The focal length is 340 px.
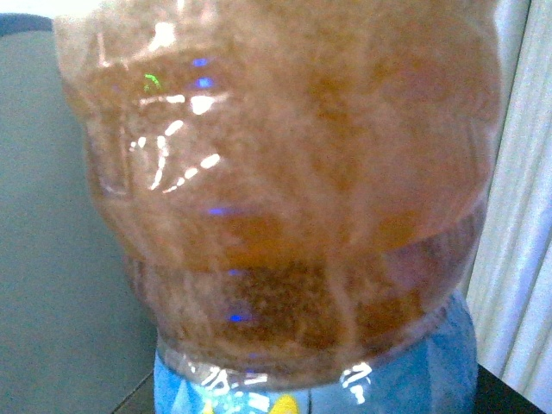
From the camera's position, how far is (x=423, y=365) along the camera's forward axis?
6.9 cm

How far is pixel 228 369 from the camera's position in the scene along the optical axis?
78 millimetres

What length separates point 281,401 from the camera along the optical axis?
6.7 cm

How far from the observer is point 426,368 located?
68 millimetres

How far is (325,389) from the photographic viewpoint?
0.224 ft

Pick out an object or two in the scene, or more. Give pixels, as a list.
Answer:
- drink (285, 172)
